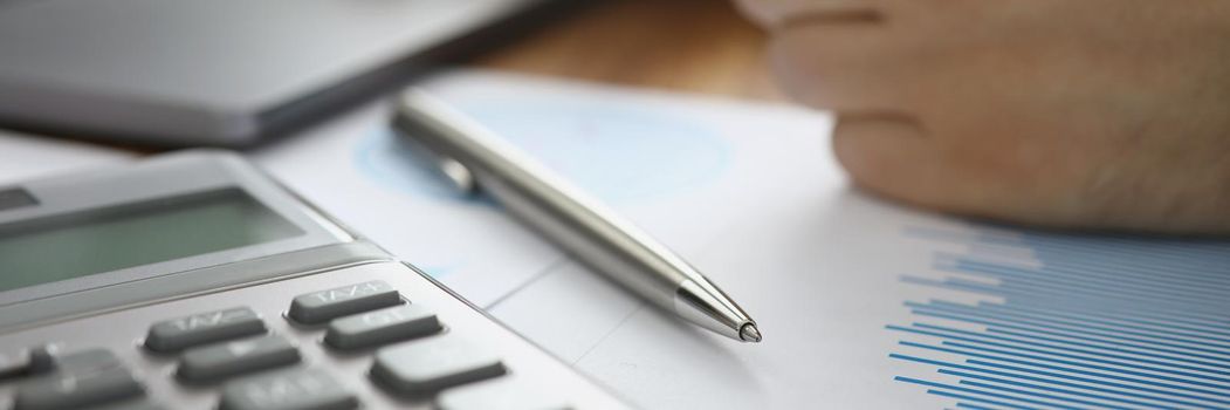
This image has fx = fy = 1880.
Q1. Depth reading at the surface at x=908, y=188?
A1. 45.2 centimetres.

Q2. What is the depth value of the silver ballpoint pen at x=569, y=214?
A2. 41.1 centimetres.

Q3. Quick one: depth of the surface at x=940, y=286?
A3. 40.4 centimetres.

Q4. For the surface at x=158, y=220 and the pen clip at x=434, y=157, which is farther from the camera?
A4. The pen clip at x=434, y=157.

Q5. How far from the camera would you say the surface at x=1224, y=8 is?
A5. 41.1 centimetres.

Q6. how far apart the pen clip at x=434, y=157 and the silver ballpoint pen at x=569, y=214
A6. 6.8 centimetres.

